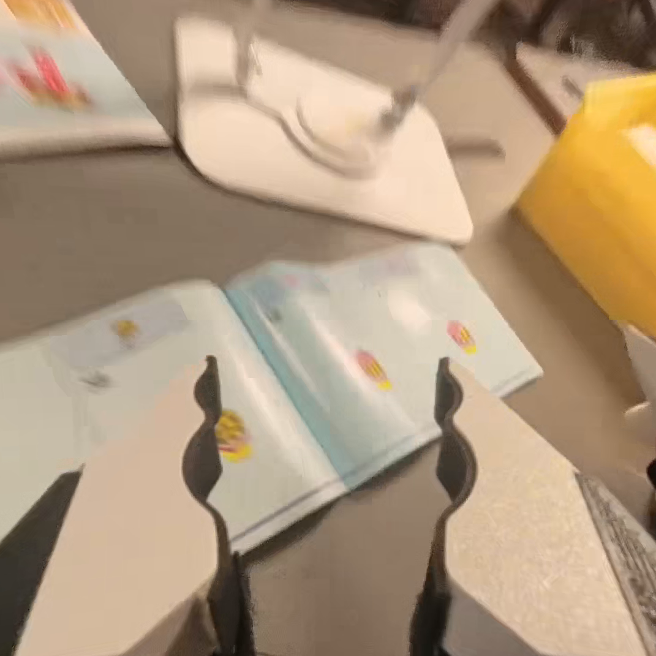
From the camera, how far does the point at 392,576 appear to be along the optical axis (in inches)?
8.64

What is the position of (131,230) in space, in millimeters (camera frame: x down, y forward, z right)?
(-48, 277, -105)

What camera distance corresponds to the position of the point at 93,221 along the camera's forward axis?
0.887ft

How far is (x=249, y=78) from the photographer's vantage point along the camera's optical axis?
1.220ft

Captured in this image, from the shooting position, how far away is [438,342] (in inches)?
12.87

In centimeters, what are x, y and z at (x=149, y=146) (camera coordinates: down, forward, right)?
(-10.4, 32.1, -10.7)

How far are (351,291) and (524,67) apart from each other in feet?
1.610

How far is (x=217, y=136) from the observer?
1.134 feet

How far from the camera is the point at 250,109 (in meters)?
0.377

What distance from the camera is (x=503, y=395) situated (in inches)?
12.78

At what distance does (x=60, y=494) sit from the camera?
0.272ft

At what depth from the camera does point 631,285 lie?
16.06 inches

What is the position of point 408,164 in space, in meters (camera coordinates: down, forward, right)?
(-0.126, 0.427, 0.065)
